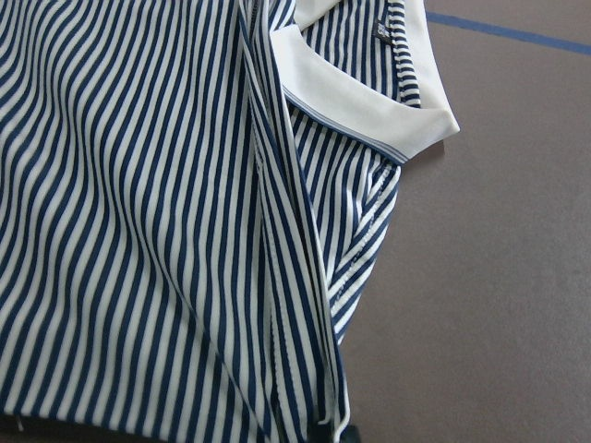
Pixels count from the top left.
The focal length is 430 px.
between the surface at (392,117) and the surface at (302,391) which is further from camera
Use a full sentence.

Measured from the camera, the farther of the surface at (392,117) and the surface at (302,391) is the surface at (392,117).

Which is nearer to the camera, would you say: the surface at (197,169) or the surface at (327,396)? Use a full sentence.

Comparing how far the surface at (197,169) and the surface at (327,396) are from the camera, the nearer is the surface at (327,396).

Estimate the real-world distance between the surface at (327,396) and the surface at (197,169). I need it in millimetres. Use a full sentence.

As the crow flies, the surface at (327,396) to the surface at (197,169) is 119 mm.

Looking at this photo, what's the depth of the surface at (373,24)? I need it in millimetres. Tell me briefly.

The surface at (373,24) sits 267 mm from the camera.

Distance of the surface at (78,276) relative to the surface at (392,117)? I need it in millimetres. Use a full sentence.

The Euclidean distance from the surface at (392,117) to the surface at (78,276) measures 172 mm.

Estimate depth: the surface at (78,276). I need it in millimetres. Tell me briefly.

The surface at (78,276) sits 178 mm from the camera.

